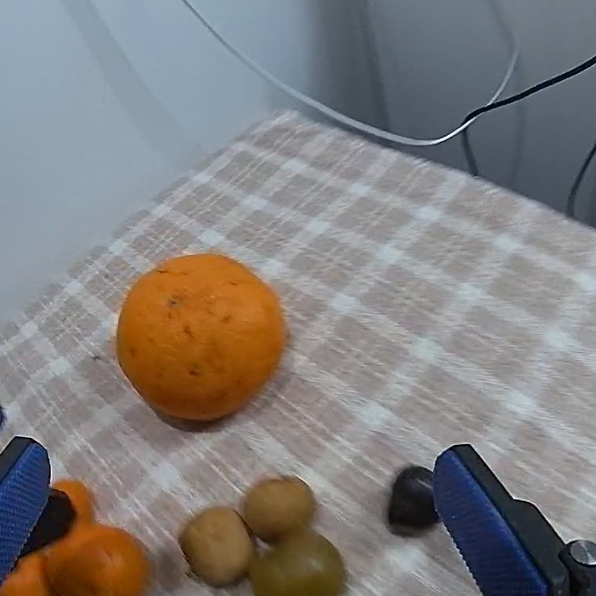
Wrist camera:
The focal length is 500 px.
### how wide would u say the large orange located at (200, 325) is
about 6.8 centimetres

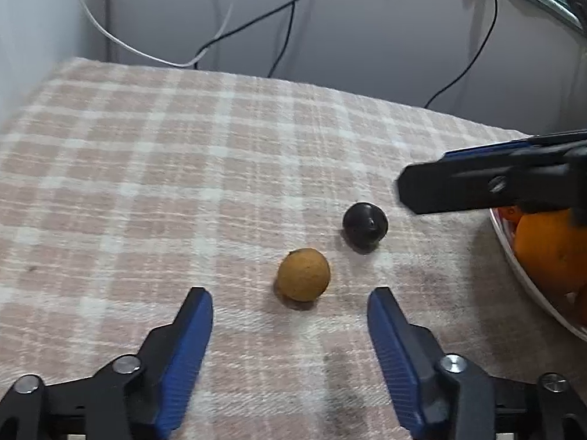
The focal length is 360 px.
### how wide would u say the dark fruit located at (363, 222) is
about 2.5 centimetres

